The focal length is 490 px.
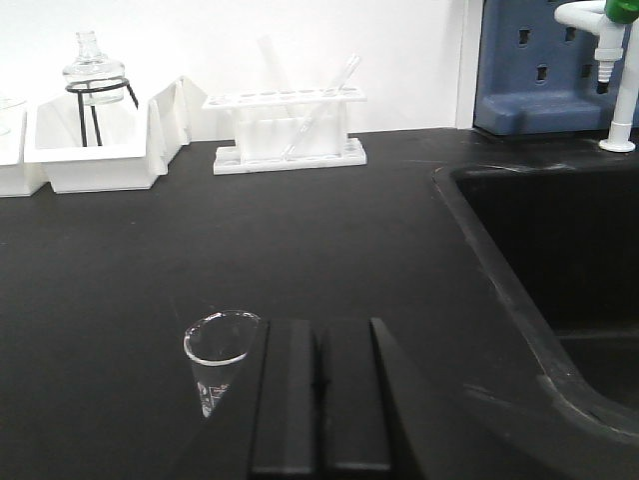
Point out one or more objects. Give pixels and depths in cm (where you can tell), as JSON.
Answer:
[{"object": "beaker", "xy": [219, 352]}, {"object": "black benchtop", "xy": [300, 230], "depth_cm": 53.4}, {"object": "glass flask", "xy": [93, 69]}, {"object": "white tube rack", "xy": [287, 140], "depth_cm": 70.7}]

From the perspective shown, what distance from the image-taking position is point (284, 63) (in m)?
0.791

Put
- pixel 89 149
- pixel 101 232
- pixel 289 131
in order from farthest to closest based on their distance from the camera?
pixel 289 131
pixel 89 149
pixel 101 232

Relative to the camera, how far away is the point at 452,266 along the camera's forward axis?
1.491 ft

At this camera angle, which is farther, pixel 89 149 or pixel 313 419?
pixel 89 149

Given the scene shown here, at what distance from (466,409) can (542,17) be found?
654mm

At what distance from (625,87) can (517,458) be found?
73.1cm

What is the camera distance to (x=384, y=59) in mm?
790

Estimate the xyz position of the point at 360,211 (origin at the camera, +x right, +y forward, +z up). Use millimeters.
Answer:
(49, 567, 13)

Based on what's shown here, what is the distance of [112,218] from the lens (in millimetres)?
591

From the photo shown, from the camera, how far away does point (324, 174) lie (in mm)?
676

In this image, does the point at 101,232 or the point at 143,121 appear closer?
the point at 101,232

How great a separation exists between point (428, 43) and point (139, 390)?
661mm

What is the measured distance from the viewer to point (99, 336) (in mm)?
394

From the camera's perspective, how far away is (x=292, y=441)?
75 millimetres

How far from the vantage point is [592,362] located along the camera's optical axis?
704mm

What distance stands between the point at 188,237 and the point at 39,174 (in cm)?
28.5

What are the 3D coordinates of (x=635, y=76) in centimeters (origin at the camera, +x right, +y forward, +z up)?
(41.2, 64.7, 18.9)
